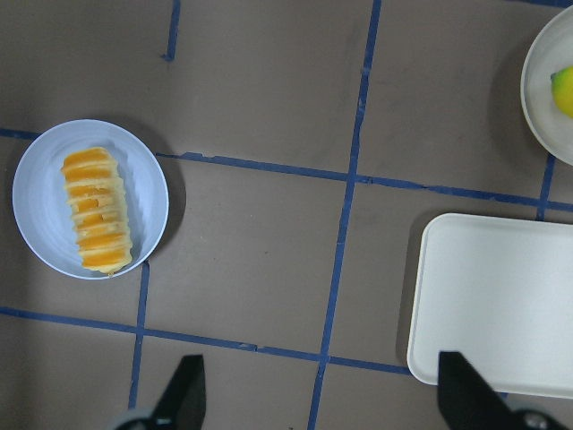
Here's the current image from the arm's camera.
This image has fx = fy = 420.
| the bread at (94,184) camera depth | 49.5 centimetres. |
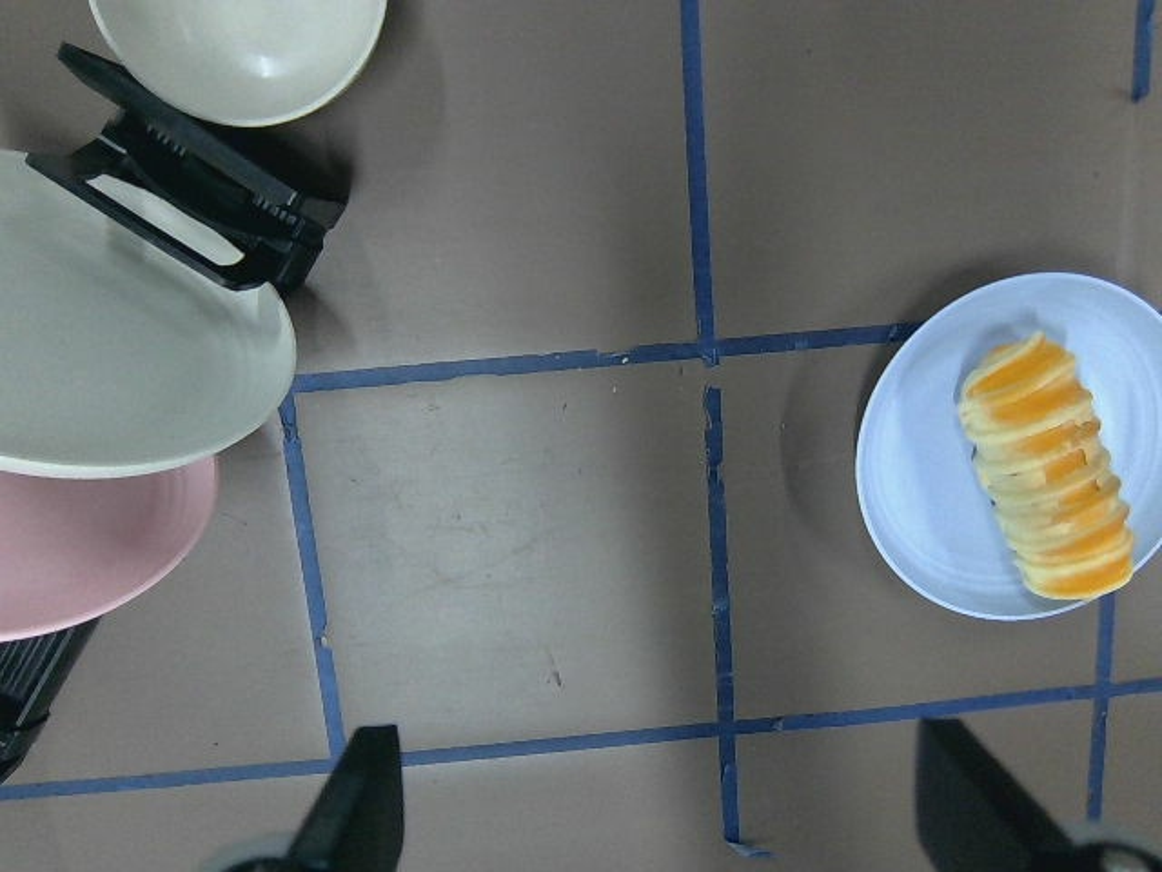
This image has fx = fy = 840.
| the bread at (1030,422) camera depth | 44.7 centimetres. |
